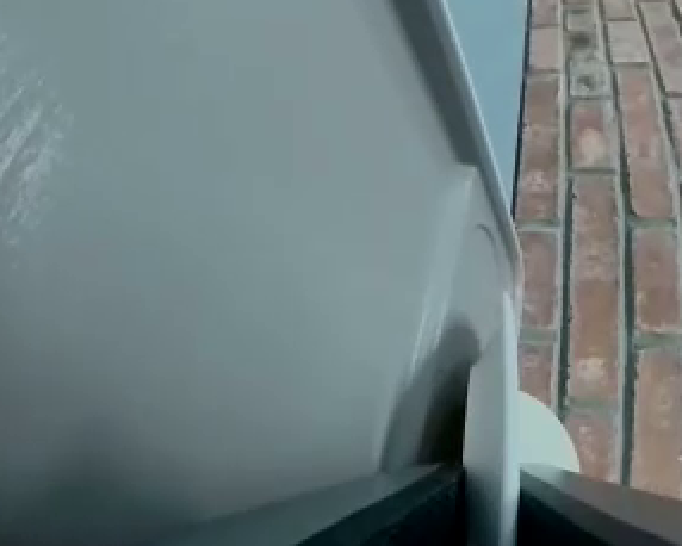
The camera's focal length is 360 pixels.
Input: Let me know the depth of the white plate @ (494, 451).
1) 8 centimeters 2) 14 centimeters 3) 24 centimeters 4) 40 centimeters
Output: 1)
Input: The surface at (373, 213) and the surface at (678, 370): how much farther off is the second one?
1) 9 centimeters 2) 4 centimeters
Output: 1)
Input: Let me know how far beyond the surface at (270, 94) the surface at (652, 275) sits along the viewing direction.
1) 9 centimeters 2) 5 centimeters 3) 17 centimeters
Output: 3)
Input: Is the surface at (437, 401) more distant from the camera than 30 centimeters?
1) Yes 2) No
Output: 2)
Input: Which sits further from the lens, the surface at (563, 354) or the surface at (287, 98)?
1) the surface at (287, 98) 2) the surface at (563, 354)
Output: 2)
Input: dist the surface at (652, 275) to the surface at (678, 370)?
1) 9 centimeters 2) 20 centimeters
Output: 1)
